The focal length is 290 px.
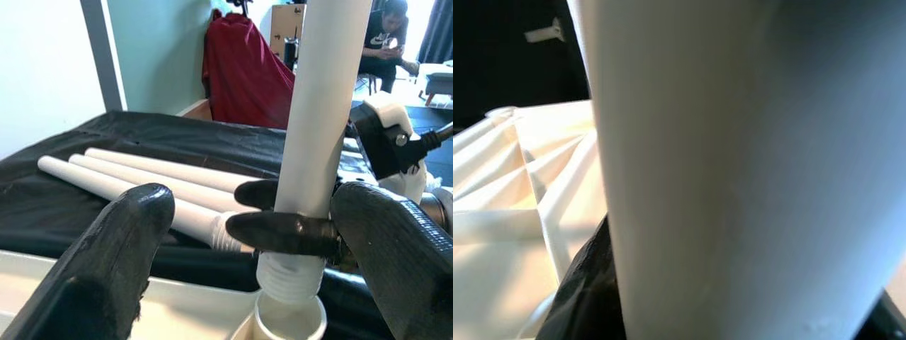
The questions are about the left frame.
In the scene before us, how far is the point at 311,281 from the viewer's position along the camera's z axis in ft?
0.649

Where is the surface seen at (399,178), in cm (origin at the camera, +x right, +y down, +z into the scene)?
(10.0, 0.5, 16.5)

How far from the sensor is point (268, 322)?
0.718 ft

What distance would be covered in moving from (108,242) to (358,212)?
0.232 ft

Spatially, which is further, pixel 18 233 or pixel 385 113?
pixel 18 233

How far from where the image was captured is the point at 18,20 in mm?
580

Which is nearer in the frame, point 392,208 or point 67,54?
point 392,208

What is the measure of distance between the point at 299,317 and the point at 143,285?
183 mm

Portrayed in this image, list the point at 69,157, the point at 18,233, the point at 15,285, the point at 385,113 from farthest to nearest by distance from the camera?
the point at 69,157
the point at 18,233
the point at 15,285
the point at 385,113

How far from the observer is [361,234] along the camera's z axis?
3.28 inches

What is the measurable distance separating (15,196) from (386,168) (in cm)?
48.8

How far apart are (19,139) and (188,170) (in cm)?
45.1

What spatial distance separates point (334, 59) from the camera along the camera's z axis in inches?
5.87

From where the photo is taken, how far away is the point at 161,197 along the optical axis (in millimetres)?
91

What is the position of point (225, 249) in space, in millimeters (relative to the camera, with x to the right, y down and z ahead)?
(-3, 78, 281)

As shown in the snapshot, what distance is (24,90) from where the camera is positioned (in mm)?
609

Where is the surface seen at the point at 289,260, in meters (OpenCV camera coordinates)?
(0.042, 0.061, 0.192)

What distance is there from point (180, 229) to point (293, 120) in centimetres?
19.8

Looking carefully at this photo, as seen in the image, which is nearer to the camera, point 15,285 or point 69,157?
point 15,285

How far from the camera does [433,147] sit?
15.2 centimetres

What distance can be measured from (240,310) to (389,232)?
192 millimetres

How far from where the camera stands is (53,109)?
0.683 meters

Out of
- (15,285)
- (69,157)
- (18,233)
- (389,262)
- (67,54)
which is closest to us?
(389,262)
